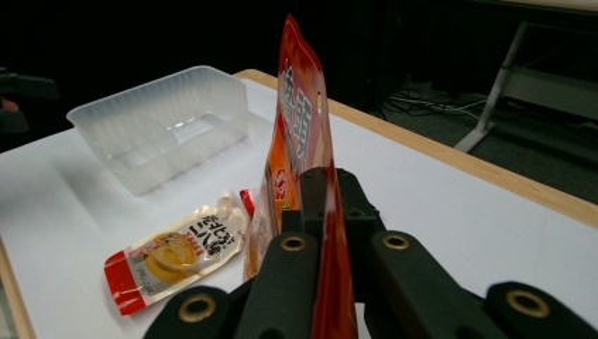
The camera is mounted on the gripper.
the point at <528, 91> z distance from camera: 146.6 centimetres
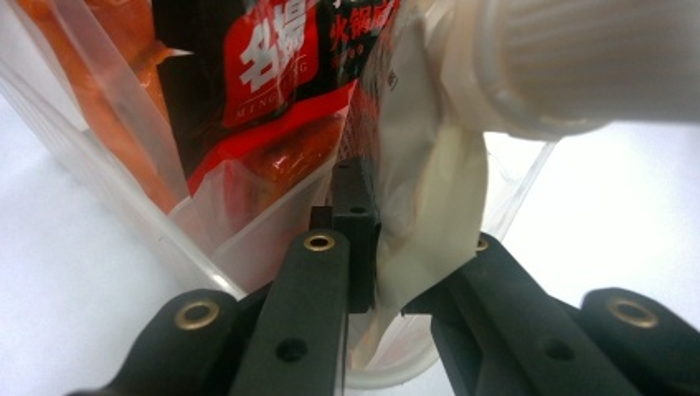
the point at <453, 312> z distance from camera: 7.2 centimetres
